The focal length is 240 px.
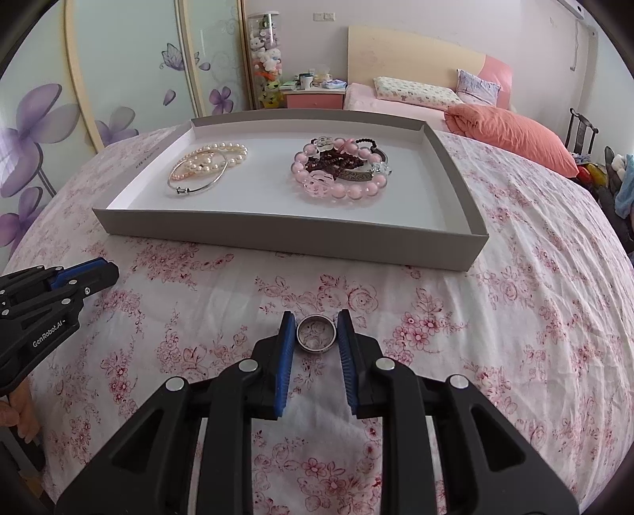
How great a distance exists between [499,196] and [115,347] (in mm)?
365

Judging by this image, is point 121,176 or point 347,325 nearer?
point 347,325

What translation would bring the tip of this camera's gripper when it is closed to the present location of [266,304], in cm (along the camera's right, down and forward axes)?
(-3.0, -1.0, 0.7)

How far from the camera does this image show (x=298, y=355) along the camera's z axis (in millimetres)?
117

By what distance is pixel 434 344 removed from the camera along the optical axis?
0.117 metres

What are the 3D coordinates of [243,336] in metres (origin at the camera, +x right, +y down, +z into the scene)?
(-0.040, 0.043, 0.123)

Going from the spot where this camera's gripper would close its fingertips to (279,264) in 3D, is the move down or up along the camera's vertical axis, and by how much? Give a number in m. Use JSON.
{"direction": "up", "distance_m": 0.032}

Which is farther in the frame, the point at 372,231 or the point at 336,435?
the point at 372,231

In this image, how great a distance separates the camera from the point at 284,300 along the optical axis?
137 millimetres

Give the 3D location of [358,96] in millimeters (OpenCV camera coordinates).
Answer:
(280, -1082, 1378)

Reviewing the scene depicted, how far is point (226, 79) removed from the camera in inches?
54.70

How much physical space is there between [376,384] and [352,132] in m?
0.281

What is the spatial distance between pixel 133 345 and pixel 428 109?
174.9 cm

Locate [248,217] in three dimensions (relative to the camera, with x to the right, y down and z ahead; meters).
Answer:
(-0.039, -0.023, 0.134)

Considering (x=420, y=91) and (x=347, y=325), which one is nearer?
(x=347, y=325)

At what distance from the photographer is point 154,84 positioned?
804 millimetres

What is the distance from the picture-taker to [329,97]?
5.029 ft

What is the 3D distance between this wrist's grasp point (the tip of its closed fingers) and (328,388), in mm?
36

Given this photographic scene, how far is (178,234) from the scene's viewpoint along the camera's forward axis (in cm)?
16.0

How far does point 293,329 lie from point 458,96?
2135mm

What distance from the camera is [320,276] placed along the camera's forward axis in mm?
148

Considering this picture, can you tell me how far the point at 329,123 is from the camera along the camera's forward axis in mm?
270

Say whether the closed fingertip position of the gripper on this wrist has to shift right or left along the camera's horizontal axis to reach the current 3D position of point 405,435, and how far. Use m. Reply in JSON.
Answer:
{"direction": "right", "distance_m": 0.020}

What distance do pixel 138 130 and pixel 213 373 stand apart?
4.133 feet

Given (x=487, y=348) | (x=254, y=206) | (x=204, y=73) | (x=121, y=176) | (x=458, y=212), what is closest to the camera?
(x=487, y=348)

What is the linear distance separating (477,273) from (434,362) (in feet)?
0.246

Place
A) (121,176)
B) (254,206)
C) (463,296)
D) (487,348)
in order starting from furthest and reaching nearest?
(121,176) > (254,206) > (463,296) > (487,348)
